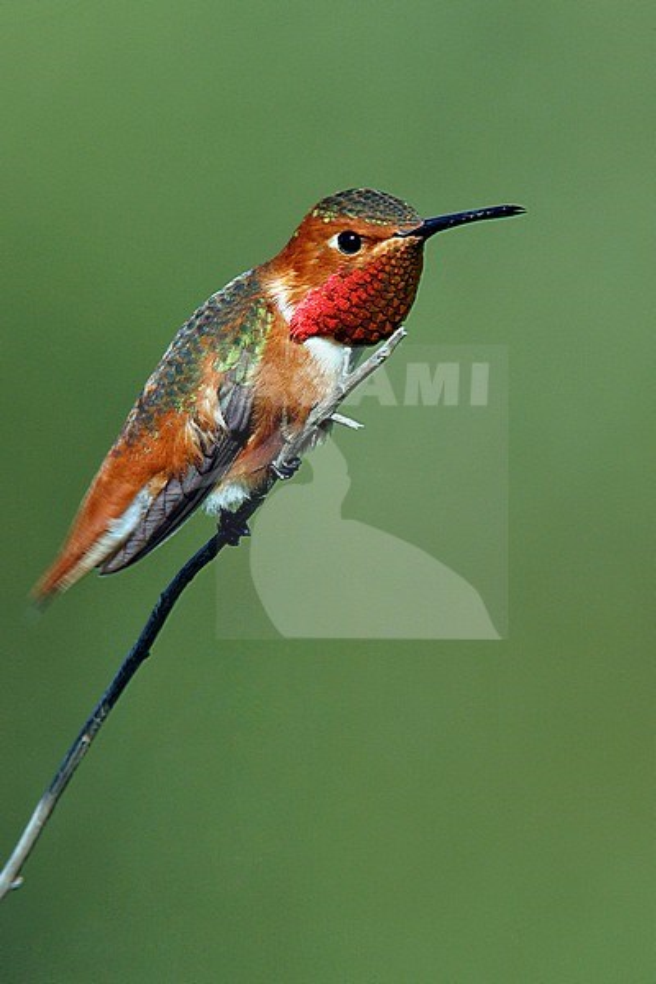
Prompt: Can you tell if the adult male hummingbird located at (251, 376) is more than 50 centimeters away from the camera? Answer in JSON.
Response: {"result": false}

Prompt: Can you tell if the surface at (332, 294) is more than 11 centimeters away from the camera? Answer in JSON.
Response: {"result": true}

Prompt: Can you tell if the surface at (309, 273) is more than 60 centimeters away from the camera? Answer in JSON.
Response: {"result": false}

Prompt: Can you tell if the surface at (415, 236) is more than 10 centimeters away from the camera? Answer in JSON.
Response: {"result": true}

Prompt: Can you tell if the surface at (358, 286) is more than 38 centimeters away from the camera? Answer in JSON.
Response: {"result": false}

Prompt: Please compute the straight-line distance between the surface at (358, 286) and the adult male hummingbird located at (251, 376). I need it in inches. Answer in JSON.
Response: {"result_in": 0.8}

